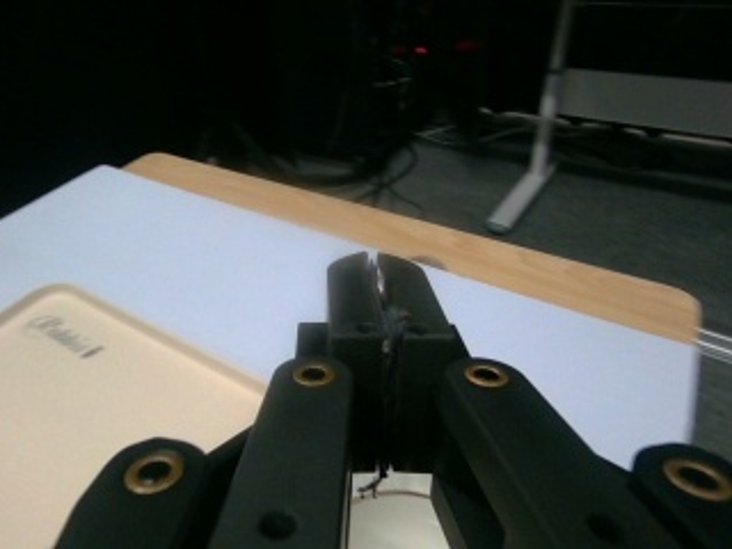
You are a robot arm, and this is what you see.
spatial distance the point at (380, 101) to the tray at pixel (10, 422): 1.72 m
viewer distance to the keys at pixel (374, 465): Not visible
